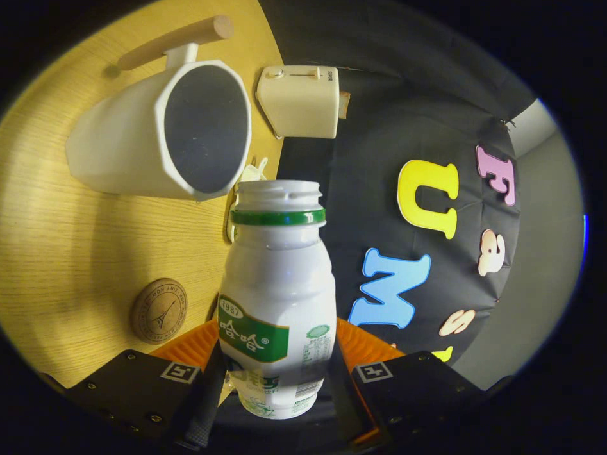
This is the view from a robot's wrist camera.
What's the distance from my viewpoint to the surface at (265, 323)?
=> Approximately 7.3 cm
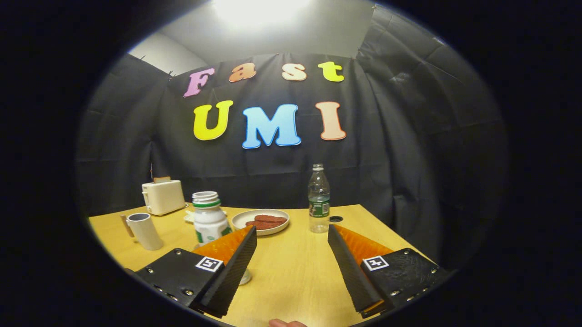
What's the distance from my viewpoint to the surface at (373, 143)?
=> Approximately 79.8 cm
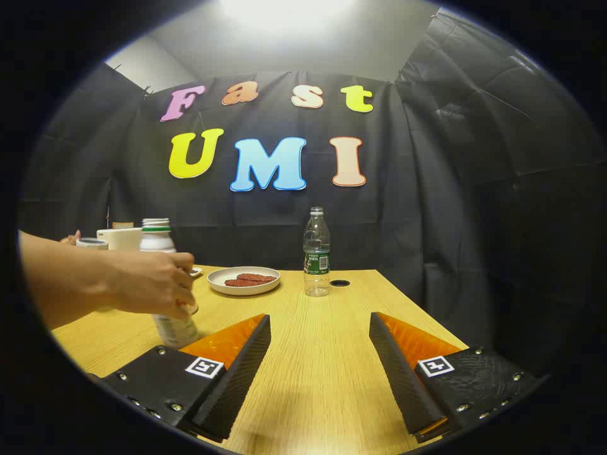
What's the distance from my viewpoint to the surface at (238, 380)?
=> Approximately 6.9 cm
